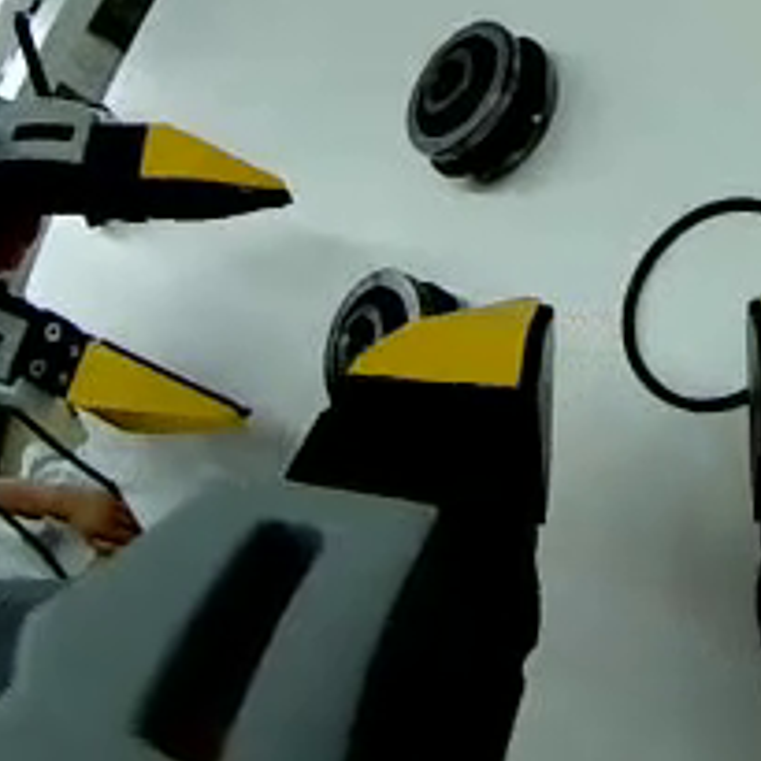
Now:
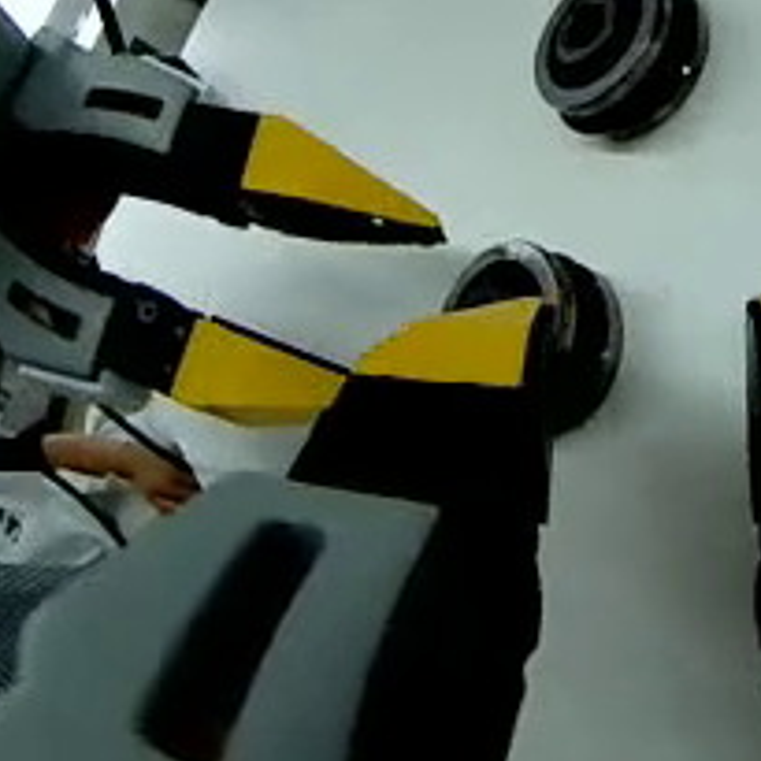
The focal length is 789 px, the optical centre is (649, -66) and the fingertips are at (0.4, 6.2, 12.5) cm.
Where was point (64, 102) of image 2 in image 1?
out of view
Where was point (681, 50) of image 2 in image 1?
[530, 102]
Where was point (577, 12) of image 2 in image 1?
[441, 68]
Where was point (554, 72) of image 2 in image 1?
[421, 121]
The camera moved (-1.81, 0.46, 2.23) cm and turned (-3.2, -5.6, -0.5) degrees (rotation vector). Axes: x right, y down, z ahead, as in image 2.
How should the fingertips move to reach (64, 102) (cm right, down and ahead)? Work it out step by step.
In image 1: out of view, so can't triangulate
Depth ≈ 15.7 cm
Right of the camera ≈ -14.9 cm
Down from the camera ≈ 4.3 cm
Offset = (right, down, depth) - fingertips = (-14.9, 4.3, 15.7) - (0.4, 6.2, 12.5) = (-15.3, -1.9, 3.2) cm
Would closing now pinch that exact spot? no
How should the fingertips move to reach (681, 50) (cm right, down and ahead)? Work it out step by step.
In image 1: (530, 102)
Lens distortion: small
Corrected for the turn = (530, 102) rotated by (3.2, 5.6, 0.5) degrees = (608, 54)
Shift in x = 608 - 681 = -73 px
Pixels from centre = 608 - 649 = -41 px
Depth = (focal length · move right - pixels from centre · move ahead) / shift = (789 · (-1.81) - (-41) · 2.23) / (-73) = (-1428.09 - (-91.43)) / (-73) = -1336.66 / (-73) = 18.3 cm
Right of the camera = (x - centre x) · depth / focal length = (681 - 649) · 18.3 / 789 = 0.7 cm
Down from the camera = (y - centre y) · depth / focal length = (50 - (-66)) · 18.3 / 789 = 2.7 cm
Offset = (right, down, depth) - fingertips = (0.7, 2.7, 18.3) - (0.4, 6.2, 12.5) = (0.3, -3.5, 5.8) cm
Would closing now pinch that exact spot? no
